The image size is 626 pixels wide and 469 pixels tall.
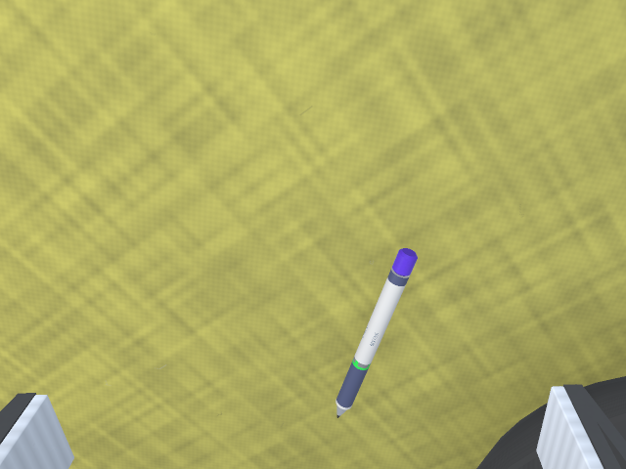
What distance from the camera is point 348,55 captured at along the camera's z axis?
158 mm

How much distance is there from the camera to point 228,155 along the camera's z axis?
17.7 centimetres

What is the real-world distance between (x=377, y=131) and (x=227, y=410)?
14.7 cm

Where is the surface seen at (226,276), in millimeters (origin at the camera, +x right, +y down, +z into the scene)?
(-33, 16, 201)

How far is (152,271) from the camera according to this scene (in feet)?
0.67

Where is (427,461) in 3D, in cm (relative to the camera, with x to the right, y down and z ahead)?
(5.6, 11.1, 24.5)

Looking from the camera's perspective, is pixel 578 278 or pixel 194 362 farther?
pixel 194 362

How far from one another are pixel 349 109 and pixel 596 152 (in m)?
0.09

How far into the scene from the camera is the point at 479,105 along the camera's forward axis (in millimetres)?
162

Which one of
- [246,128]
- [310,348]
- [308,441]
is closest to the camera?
[246,128]

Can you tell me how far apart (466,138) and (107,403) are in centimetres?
19.5

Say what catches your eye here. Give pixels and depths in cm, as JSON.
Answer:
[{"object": "pen", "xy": [376, 328], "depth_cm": 19.9}]

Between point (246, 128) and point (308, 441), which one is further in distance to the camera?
point (308, 441)

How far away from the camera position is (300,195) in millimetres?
182

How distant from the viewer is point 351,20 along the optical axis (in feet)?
0.50

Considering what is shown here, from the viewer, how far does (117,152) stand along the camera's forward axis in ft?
0.59

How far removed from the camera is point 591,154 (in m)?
0.17
